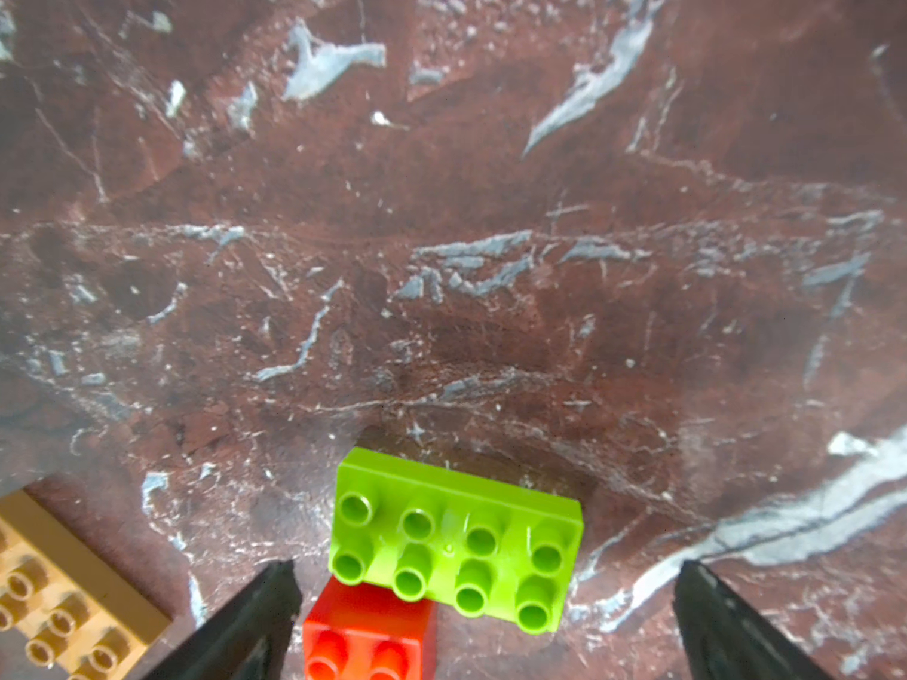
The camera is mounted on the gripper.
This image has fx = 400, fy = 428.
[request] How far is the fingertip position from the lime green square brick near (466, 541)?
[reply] 0.9 cm.
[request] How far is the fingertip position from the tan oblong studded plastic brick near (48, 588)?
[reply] 14.2 cm.
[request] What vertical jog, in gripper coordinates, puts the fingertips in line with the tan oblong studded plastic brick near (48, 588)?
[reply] 3.1 cm down.
